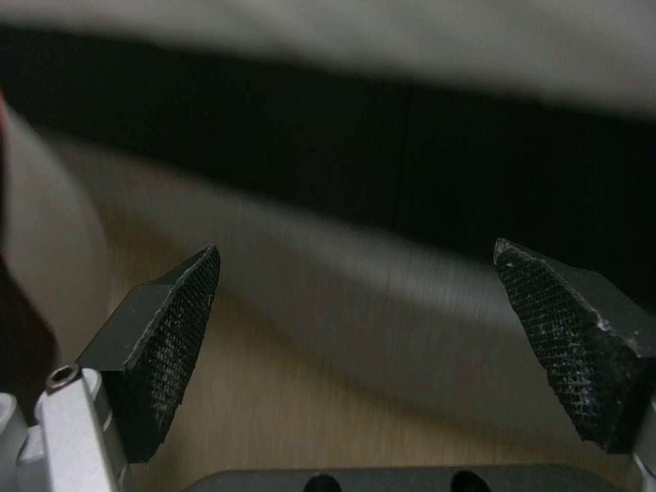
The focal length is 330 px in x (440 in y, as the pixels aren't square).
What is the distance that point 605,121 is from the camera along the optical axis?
269 millimetres

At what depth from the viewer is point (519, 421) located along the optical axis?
37.0 centimetres

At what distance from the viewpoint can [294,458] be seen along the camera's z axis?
0.369 m

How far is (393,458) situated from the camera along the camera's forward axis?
1.202 feet

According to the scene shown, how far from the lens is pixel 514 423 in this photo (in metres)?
0.371
